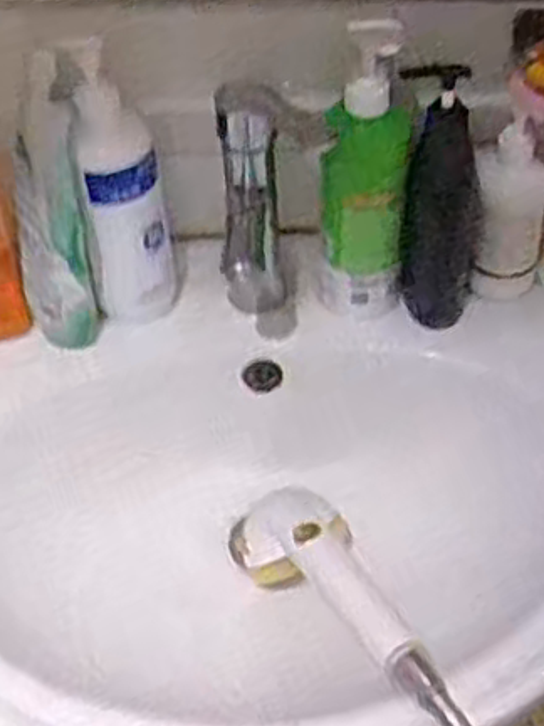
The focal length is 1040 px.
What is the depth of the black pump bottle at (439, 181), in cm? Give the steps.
Edges: (440, 63), (439, 330)
True span ~ 19.9 cm
Span in pixels = sqrt((440 - 439)**2 + (330 - 63)**2) = 267 px
Distance from the camera = focal length * true span / span in pixels = 1040 * 19.9 / 267 = 77.5 cm
